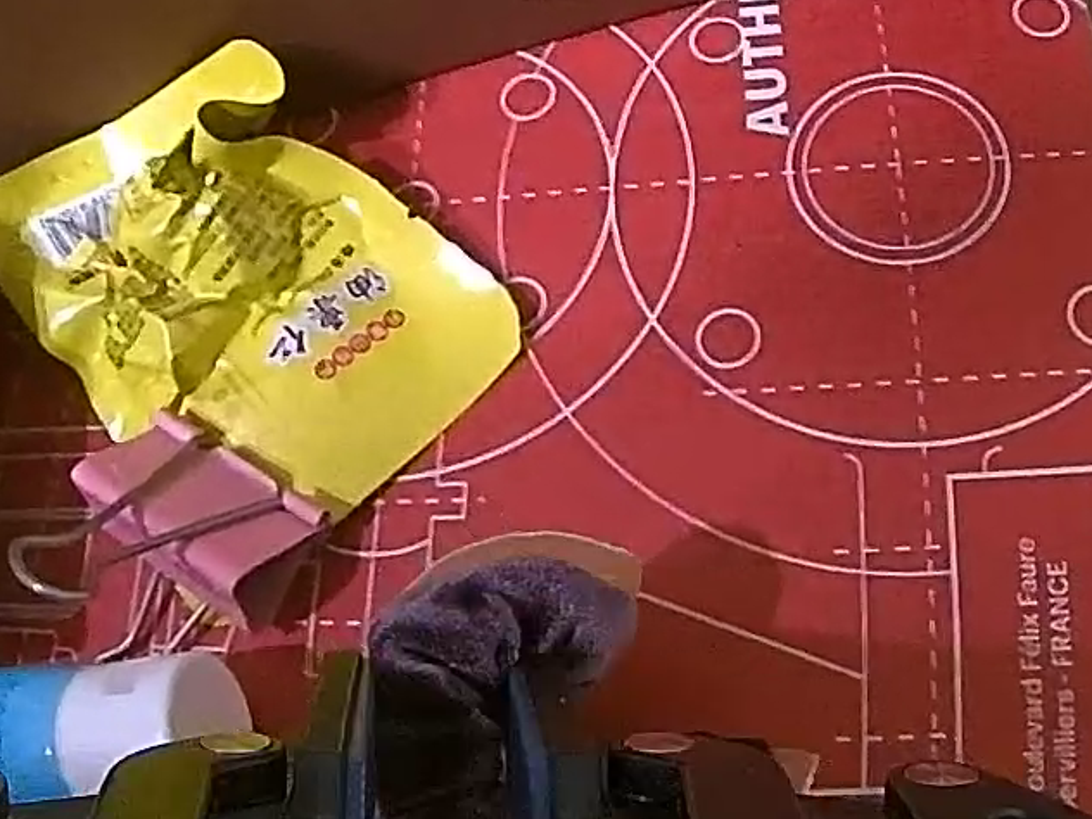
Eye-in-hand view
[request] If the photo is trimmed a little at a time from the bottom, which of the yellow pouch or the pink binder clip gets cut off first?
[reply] The pink binder clip
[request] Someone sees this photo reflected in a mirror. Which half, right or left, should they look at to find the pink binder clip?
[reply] Right
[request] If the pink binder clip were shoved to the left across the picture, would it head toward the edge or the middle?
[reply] The edge
